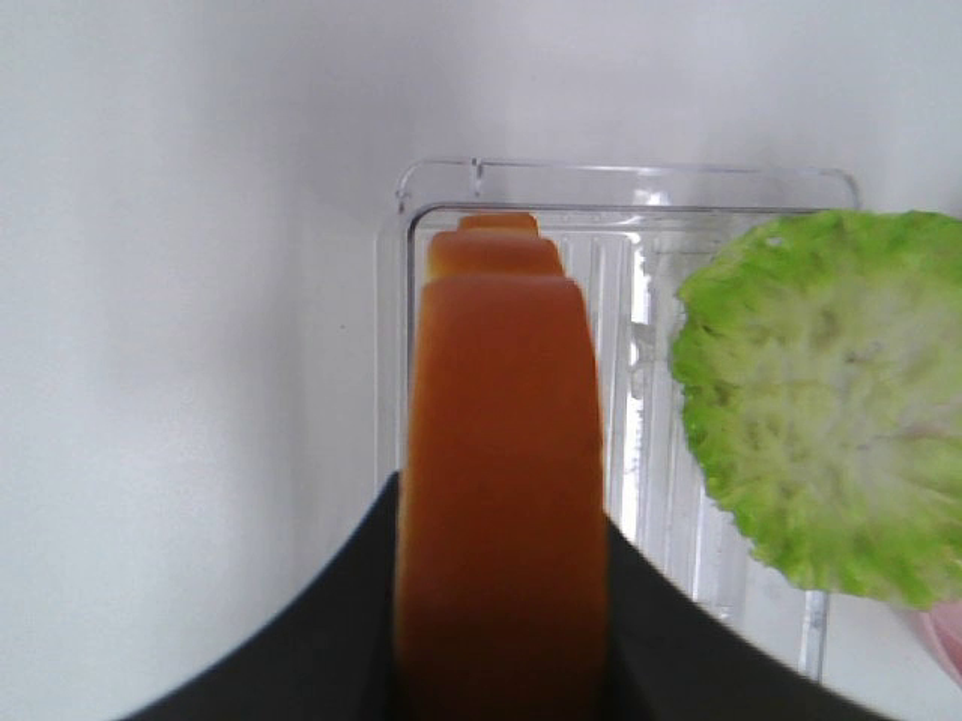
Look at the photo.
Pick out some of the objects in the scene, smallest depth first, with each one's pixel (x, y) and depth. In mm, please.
green lettuce: [816, 358], 221 mm
clear plastic container: [629, 236], 250 mm
pink bowl: [941, 627], 296 mm

